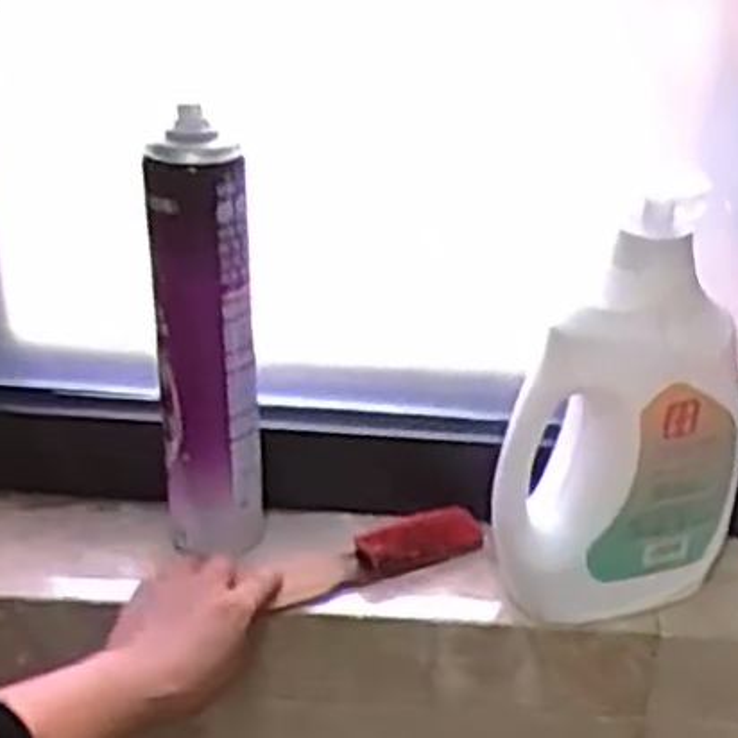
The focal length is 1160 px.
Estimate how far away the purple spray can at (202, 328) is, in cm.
77.7
